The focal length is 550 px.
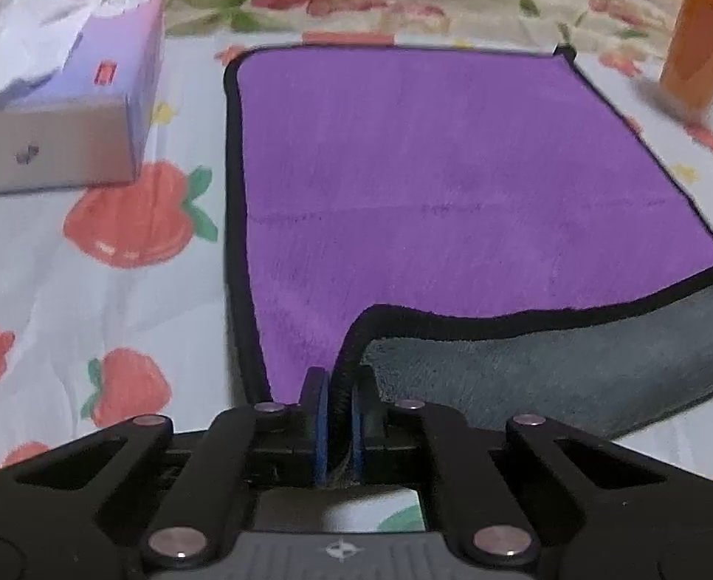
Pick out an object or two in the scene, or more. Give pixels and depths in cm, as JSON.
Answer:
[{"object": "purple towel", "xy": [450, 162], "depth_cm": 31.2}, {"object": "tissue box", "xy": [72, 110], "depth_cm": 23.4}]

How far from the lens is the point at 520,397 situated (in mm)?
193

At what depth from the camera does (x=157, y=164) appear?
28.8cm

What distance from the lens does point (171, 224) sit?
26.0 centimetres

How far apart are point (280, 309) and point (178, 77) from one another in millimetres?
219

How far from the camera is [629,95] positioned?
1.387ft

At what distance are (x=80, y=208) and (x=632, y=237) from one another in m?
0.31

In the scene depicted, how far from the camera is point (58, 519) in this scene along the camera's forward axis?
0.199 feet

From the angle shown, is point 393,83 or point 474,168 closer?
point 474,168

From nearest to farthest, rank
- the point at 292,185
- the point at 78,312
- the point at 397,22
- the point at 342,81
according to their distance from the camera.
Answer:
the point at 78,312 → the point at 292,185 → the point at 342,81 → the point at 397,22

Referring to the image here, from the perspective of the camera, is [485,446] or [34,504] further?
[485,446]

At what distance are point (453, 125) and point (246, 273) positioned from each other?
17.9 centimetres

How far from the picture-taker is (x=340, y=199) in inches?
11.00

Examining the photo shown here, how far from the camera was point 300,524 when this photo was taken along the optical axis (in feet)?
0.58

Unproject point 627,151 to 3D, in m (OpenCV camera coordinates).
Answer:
(0.194, -0.095, 0.349)

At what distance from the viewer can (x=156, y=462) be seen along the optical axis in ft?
0.28

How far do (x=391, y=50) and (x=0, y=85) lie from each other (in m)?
0.29

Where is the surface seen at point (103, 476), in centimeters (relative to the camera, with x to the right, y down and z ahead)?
(-3.8, 2.9, 7.4)
